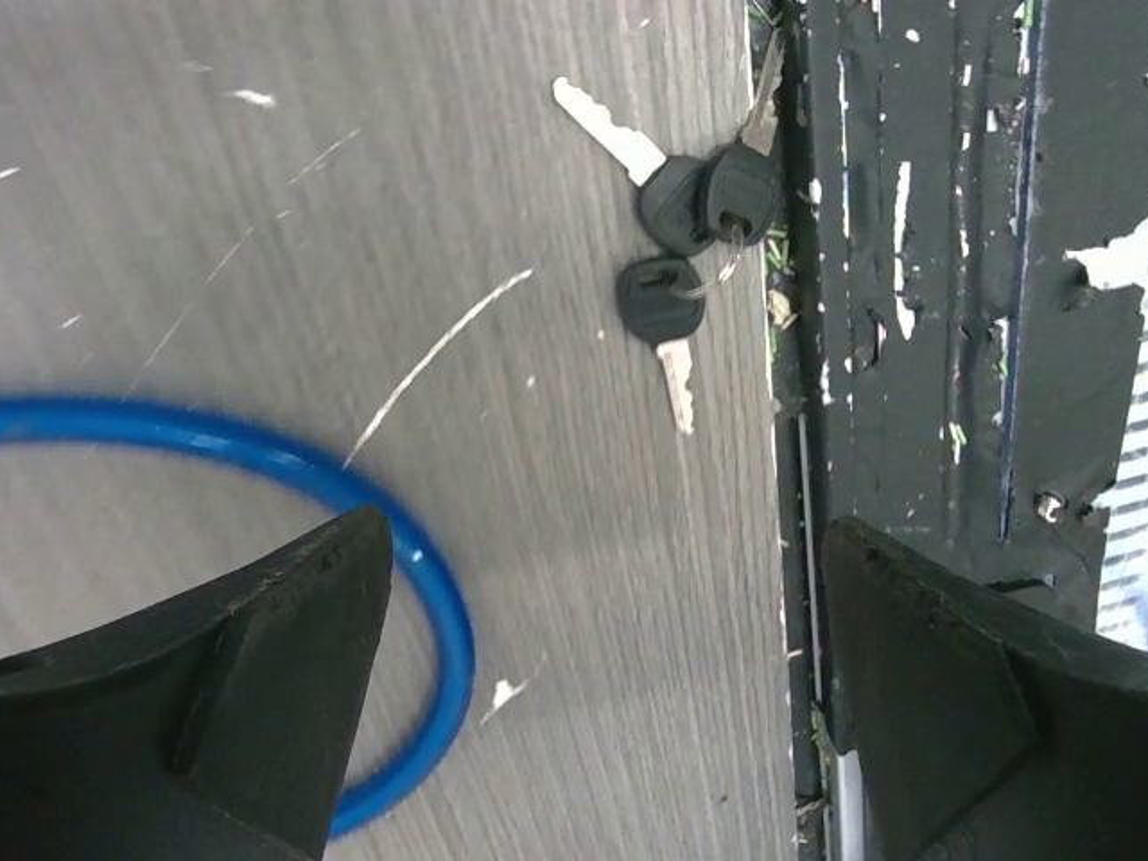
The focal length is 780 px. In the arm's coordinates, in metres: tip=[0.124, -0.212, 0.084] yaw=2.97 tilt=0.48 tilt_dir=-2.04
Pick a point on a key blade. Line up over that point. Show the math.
Key blade: pixel (628, 144)
Going straight down, the gripper lands at: (566, 392)
Gap right in the picture ~ 0.016 m
Gap up in the picture ~ 0.065 m
Picture right, in the arm's axes = (cos(yaw), sin(yaw)) = (cos(2.97), sin(2.97)) = (-0.985, 0.171)
Picture up, in the arm's axes = (-sin(yaw), cos(yaw)) = (-0.171, -0.985)
Move = gap right * picture right + gap up * picture up = 0.016 * (-0.985, 0.171) + 0.065 * (-0.171, -0.985) = (-0.027, -0.061) m
New position = tip + move = (0.124, -0.212) + (-0.027, -0.061) = (0.097, -0.273) m
Distance to move = sqrt((-0.027)**2 + (-0.061)**2) = 0.067 m
Lined up before the move (within 0.02 m)? 0.067 >= 0.02, so no
